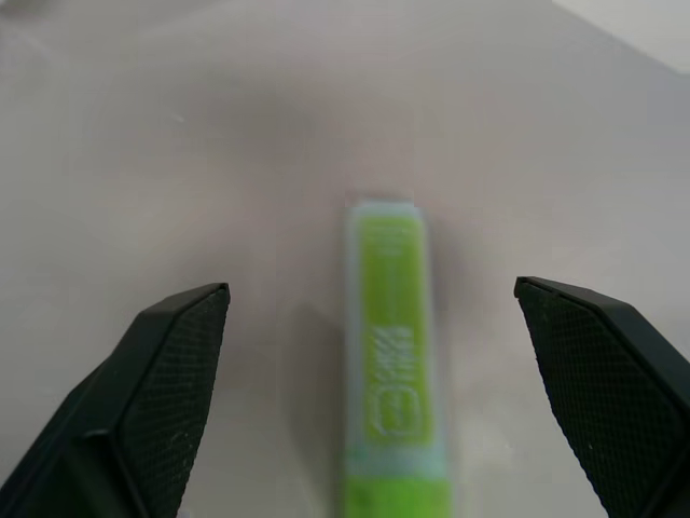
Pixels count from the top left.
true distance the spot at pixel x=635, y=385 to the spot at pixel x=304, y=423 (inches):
3.0
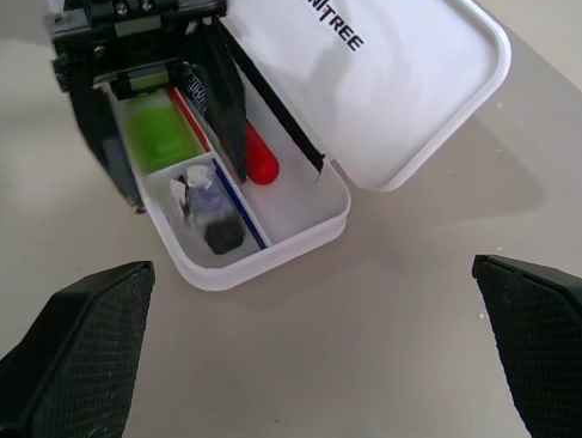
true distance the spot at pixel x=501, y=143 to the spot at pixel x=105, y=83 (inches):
8.8
